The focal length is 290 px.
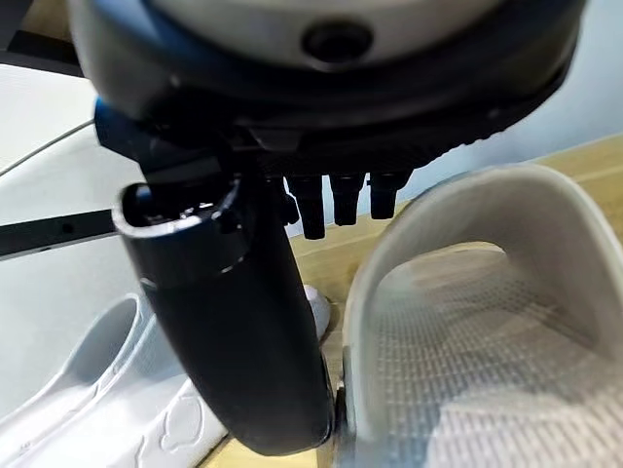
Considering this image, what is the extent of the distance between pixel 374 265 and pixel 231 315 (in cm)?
5.6

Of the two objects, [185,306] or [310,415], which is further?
[310,415]

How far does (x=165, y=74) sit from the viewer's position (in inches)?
1.71

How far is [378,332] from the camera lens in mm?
125

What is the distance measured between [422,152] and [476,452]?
3.26 inches

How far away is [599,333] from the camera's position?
97 millimetres

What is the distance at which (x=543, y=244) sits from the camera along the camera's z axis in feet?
0.352

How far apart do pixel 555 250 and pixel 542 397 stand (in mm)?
49

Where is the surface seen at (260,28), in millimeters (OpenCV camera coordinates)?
(-7, -28, 39)

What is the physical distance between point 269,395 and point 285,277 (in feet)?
0.100

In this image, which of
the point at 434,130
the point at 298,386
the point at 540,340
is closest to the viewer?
the point at 434,130

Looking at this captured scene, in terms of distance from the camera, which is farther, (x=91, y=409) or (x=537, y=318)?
(x=91, y=409)

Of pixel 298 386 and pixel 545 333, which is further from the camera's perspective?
pixel 545 333

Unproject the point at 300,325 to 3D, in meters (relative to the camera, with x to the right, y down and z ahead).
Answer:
(-0.003, 0.019, 0.070)

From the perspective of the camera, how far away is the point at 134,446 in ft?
0.460

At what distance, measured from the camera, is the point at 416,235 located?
0.108 metres

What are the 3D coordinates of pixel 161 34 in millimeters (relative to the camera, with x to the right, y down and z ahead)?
(-20, -28, 40)

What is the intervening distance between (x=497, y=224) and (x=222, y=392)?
109 mm

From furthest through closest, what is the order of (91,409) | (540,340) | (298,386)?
(91,409), (540,340), (298,386)

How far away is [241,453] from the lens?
148 millimetres

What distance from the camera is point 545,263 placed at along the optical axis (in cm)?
11.2

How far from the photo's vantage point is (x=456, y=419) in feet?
0.302

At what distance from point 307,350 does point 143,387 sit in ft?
0.593
